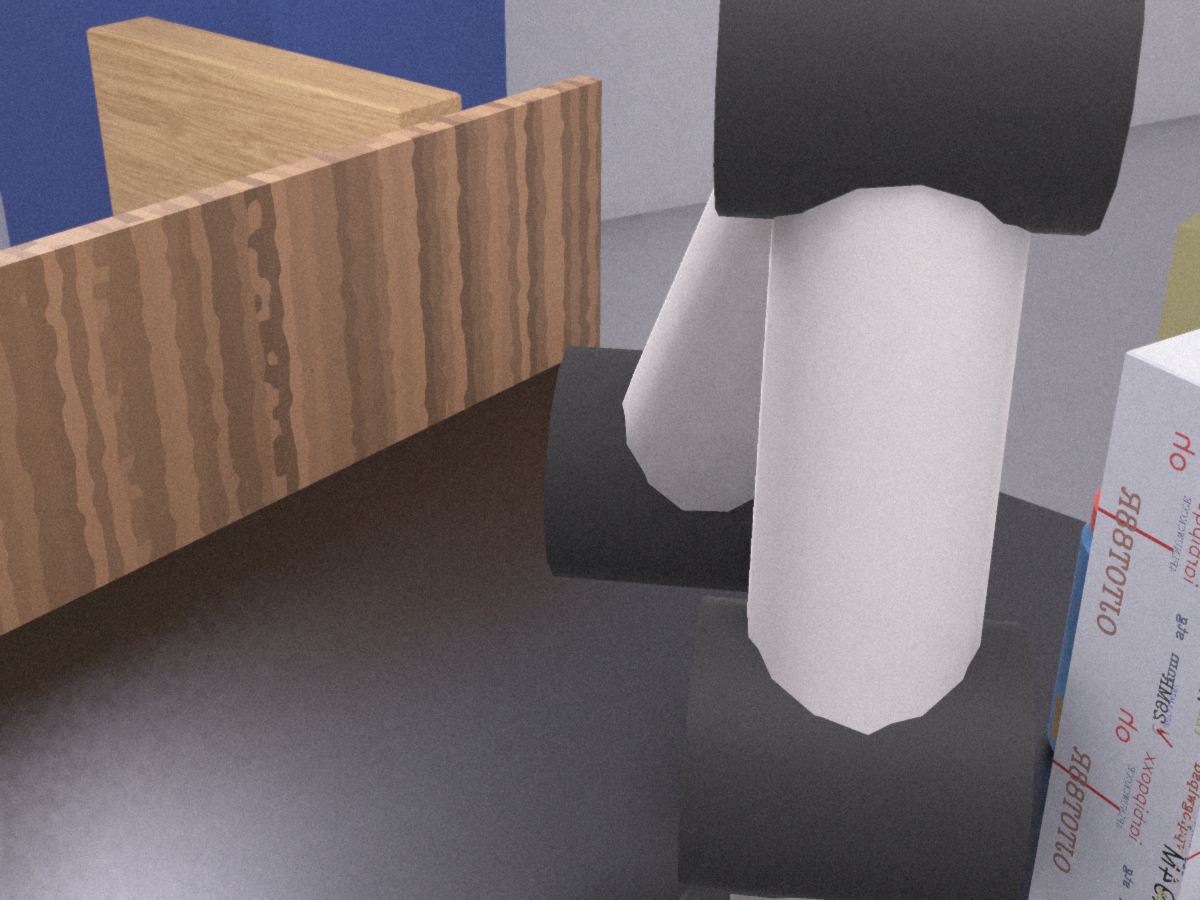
Q1. Which lies at a shorter distance from the camera: pixel (742, 555) or pixel (152, 5)?
A1. pixel (742, 555)

Q2. Which lies at a shorter distance from the camera: pixel (936, 525) or pixel (176, 849)?
A2. pixel (936, 525)

Q3. Which lies at a shorter distance from the camera: pixel (1169, 584) or pixel (661, 496)?
A3. pixel (1169, 584)

Q4. Is the camera more than 55 cm away from pixel (50, 693)? True or false?
A4. true

